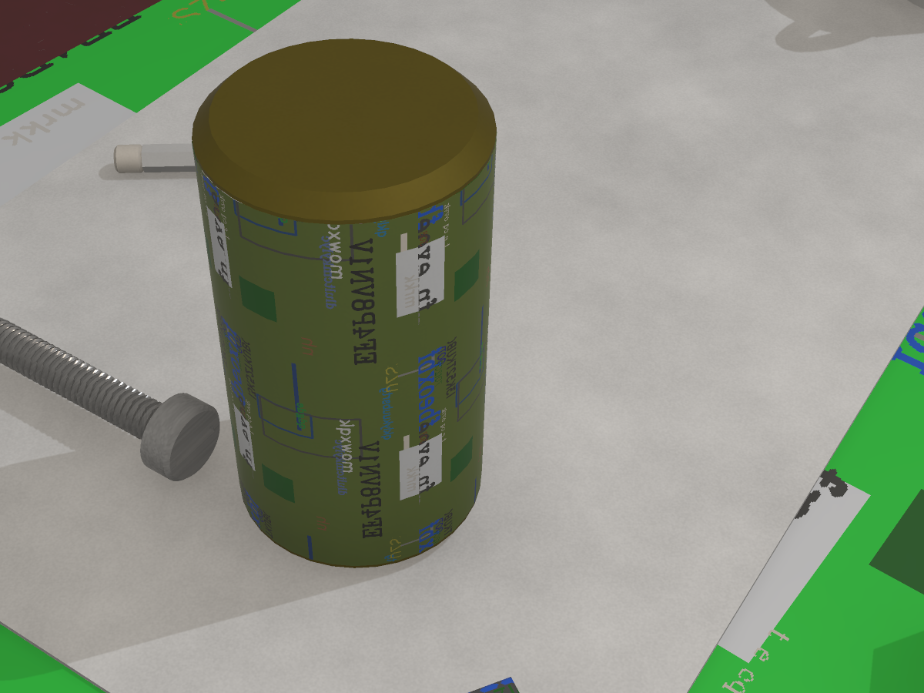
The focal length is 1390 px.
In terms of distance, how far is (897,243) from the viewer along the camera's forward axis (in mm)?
464

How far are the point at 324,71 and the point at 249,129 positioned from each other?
0.03m

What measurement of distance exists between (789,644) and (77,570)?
0.601 feet

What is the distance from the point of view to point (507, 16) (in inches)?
22.20

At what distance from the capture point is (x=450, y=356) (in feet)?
1.05

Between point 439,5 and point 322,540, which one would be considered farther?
point 439,5

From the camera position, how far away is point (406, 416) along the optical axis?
0.32m

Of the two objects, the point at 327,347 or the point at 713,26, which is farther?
the point at 713,26

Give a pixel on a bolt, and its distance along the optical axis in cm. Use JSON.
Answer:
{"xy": [159, 426], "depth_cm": 37.0}

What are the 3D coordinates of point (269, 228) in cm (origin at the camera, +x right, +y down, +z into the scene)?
(-3.9, -2.4, 28.5)

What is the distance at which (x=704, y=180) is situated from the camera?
48.7cm

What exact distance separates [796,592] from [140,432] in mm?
180

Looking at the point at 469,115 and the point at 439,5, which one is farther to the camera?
the point at 439,5

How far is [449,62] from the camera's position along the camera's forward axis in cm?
53.8

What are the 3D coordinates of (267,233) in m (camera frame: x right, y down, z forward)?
(-0.040, -0.023, 0.286)

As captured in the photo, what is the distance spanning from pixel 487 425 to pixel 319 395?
0.10 m

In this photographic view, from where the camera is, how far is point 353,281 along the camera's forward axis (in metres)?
0.29

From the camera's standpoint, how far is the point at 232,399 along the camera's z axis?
34.1cm
